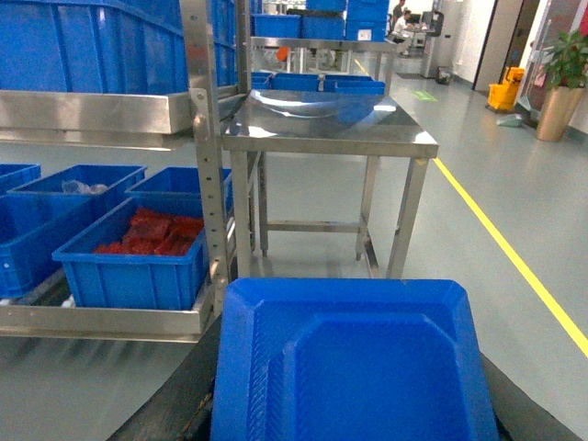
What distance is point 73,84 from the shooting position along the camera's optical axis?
27.16 inches

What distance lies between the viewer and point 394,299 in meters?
0.07

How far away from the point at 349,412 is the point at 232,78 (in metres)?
1.57

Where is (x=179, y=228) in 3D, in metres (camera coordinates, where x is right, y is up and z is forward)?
(-0.418, 0.008, 1.280)

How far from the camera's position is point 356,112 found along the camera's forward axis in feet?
3.98

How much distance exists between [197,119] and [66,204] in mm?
797

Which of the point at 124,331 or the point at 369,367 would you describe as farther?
the point at 124,331

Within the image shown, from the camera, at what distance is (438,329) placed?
6.6cm

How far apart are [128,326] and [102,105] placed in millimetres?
595

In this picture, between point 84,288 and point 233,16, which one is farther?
point 233,16

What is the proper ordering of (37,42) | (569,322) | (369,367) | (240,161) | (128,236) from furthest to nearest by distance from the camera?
(569,322) > (128,236) > (240,161) > (37,42) > (369,367)

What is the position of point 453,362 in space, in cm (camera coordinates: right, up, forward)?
(2.6, -2.2, 6.3)

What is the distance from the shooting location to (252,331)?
0.217 ft

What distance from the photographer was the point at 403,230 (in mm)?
1081

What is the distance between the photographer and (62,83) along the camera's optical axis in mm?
689

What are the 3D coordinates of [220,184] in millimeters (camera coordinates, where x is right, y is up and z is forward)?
(-204, 117, 941)

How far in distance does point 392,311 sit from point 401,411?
1.6 centimetres

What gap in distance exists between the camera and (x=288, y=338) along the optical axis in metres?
0.07

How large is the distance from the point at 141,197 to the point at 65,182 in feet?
1.78

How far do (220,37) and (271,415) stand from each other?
1387 millimetres

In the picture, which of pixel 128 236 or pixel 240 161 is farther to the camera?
pixel 128 236

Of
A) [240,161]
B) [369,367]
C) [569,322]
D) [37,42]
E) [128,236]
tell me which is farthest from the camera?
[569,322]

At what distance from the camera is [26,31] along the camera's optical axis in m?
0.65
